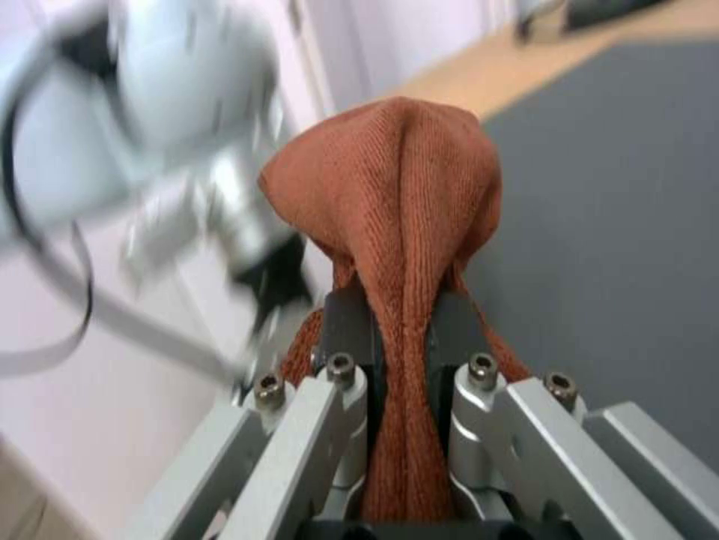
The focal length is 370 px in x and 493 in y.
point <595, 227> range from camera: 250 mm
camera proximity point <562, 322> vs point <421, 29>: point <562, 322>
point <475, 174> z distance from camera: 141 mm
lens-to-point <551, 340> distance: 200 mm
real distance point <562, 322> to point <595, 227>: 78 mm
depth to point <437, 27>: 817 mm
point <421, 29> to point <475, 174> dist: 782 mm
